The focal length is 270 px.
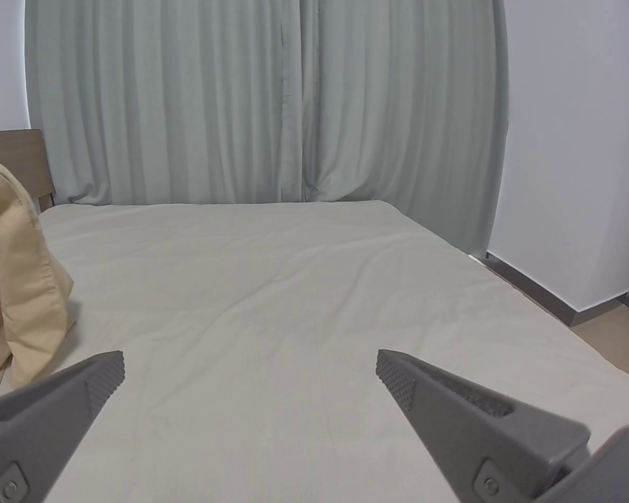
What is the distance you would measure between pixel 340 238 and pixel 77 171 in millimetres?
1449

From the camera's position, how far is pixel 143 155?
1187 mm

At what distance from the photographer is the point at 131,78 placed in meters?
1.016

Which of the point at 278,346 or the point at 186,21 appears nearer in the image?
the point at 278,346

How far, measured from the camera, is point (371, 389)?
16.64 inches

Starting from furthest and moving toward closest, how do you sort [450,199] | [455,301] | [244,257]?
[450,199] → [244,257] → [455,301]

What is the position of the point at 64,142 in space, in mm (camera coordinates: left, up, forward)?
(1340, 574, 1006)

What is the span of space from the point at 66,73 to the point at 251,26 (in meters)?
1.048

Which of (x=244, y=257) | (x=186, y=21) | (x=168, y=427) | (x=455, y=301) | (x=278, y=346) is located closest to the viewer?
(x=168, y=427)

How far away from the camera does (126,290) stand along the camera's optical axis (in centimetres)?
58.0

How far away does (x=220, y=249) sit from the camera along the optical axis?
2.799ft

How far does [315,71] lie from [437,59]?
0.703m

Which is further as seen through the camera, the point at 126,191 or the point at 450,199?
the point at 450,199

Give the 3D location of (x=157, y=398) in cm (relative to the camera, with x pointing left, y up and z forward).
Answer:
(22.6, -23.3, 35.0)

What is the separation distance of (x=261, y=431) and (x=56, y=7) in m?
2.015

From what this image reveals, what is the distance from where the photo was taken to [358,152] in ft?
4.629

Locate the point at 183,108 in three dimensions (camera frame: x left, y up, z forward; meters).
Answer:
(0.637, 0.717, 1.142)

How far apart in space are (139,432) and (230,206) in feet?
3.819

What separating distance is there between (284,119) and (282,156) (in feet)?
0.623

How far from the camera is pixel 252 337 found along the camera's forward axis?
0.501 m

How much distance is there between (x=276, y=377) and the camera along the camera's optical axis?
42.6 centimetres

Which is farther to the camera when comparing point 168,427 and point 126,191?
point 126,191

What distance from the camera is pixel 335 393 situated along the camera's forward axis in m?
0.412
